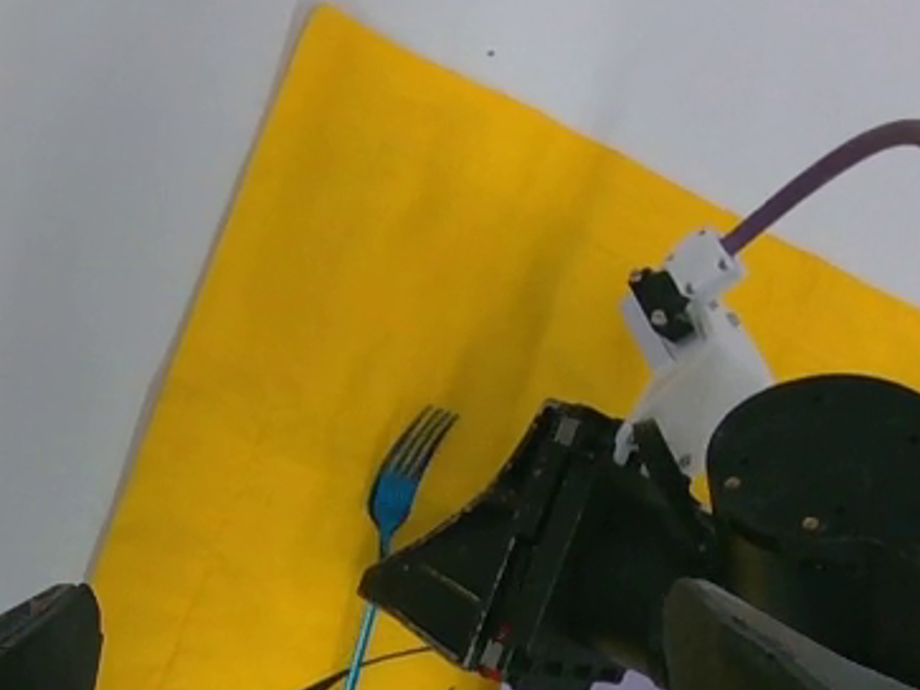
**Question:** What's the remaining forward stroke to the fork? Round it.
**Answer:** about 20 centimeters

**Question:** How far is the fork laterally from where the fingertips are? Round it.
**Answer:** 1 centimeter right

